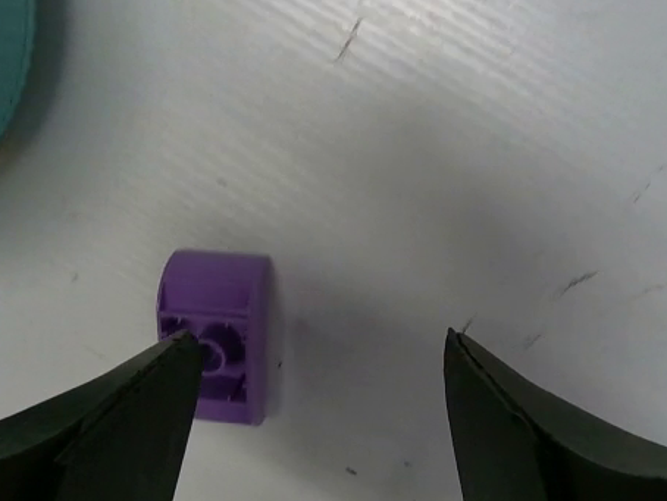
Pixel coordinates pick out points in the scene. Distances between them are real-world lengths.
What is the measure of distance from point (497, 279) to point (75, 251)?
150 millimetres

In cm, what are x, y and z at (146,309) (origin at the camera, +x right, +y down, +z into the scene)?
(-6.9, 2.2, 21.3)

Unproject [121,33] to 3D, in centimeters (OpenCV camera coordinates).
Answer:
(-6.8, -6.9, 18.7)

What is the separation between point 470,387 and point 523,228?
8.4 centimetres

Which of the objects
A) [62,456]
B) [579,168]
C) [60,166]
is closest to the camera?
[62,456]

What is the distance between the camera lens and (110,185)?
202 millimetres

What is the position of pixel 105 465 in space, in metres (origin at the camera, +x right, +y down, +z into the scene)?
(-0.036, 0.034, 0.090)

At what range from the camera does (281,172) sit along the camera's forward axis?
19.2cm

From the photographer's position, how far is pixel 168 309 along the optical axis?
0.187 metres

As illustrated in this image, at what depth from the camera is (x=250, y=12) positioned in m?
0.180

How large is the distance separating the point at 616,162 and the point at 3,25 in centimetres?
18.1

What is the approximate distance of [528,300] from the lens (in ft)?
0.630

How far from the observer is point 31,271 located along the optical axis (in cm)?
21.5

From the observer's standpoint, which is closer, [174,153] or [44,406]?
[44,406]

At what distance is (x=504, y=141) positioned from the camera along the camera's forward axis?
0.590 feet

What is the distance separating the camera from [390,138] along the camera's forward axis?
0.184 meters

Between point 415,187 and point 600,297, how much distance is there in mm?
72

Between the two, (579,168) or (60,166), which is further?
(60,166)

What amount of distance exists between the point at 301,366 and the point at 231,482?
0.062m

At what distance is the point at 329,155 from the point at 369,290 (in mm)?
48

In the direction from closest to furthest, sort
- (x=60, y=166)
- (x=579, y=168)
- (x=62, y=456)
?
1. (x=62, y=456)
2. (x=579, y=168)
3. (x=60, y=166)

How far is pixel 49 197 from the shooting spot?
206 millimetres

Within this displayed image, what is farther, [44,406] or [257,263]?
[257,263]
